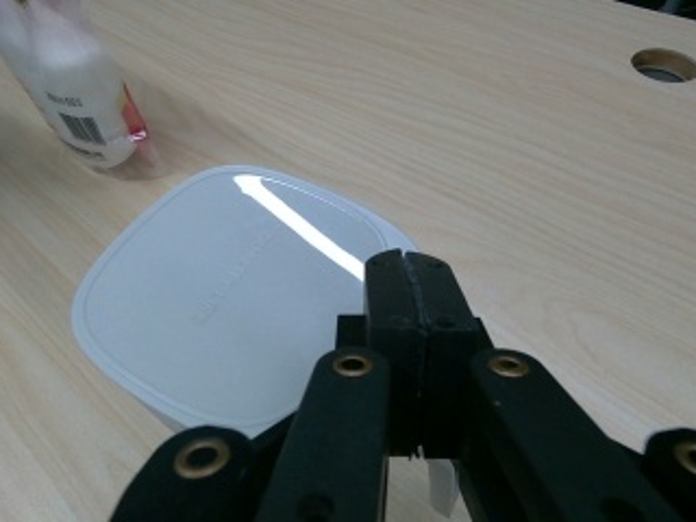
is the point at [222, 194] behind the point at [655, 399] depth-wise No
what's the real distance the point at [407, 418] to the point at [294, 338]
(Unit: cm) 4.5
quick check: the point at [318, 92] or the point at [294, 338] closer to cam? point at [294, 338]
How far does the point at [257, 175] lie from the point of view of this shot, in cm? 15.2
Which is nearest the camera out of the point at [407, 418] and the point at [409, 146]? point at [407, 418]
